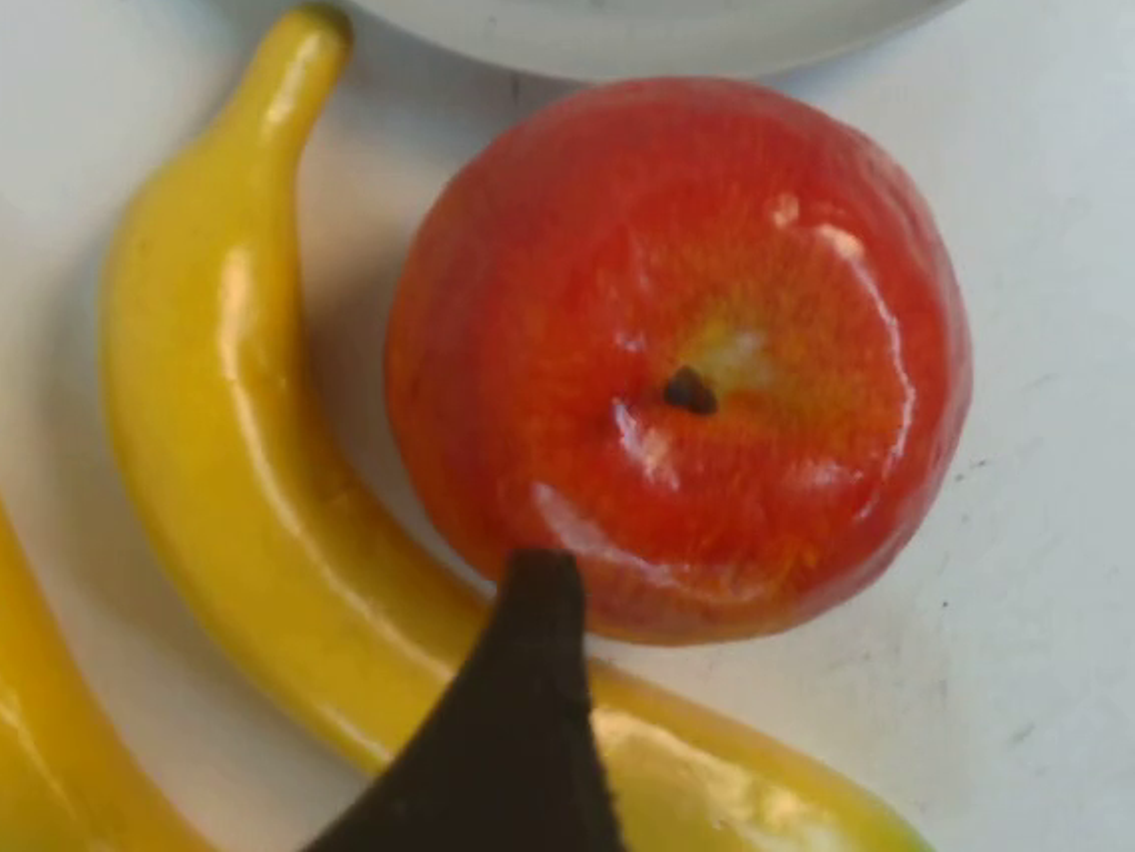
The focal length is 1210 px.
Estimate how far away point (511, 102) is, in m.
0.213
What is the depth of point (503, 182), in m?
0.157
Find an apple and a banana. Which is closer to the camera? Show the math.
Apple: at (681, 342), depth ≈ 14.8 cm
Banana: at (322, 597), depth ≈ 18.8 cm
Comparison: 14.8 < 18.8
Answer: apple
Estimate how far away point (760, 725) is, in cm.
22.2
